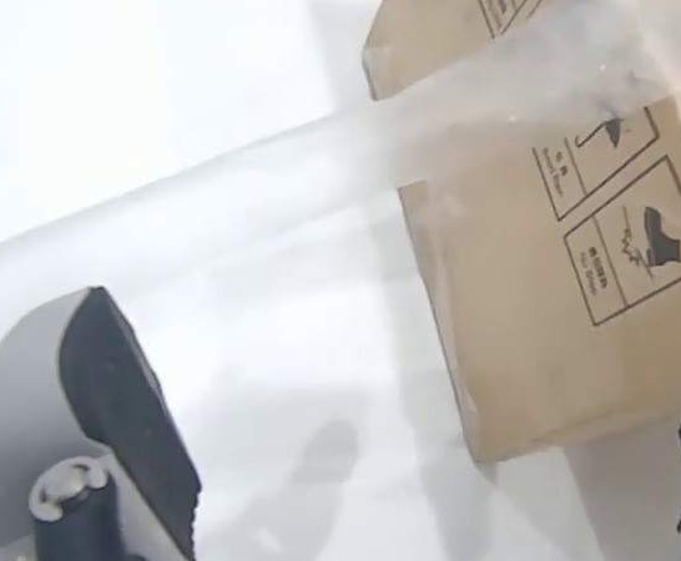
1. Identify the one closer to the camera: the point at column 654, row 380 or the point at column 474, row 384.
A: the point at column 474, row 384
B: the point at column 654, row 380
B: the point at column 654, row 380
2. Compute the norm of the vector from the point at column 488, row 505 to the point at column 601, row 501.
A: 2.7 cm
B: 1.7 cm
C: 6.3 cm
D: 4.1 cm
C: 6.3 cm
3. How do the point at column 159, row 540 and the point at column 488, row 505 compare, which is closer to the camera?
A: the point at column 488, row 505
B: the point at column 159, row 540
B: the point at column 159, row 540
4. For this image, is the point at column 558, row 344 less than 10 cm away from the camera?
A: No
B: Yes
A: No
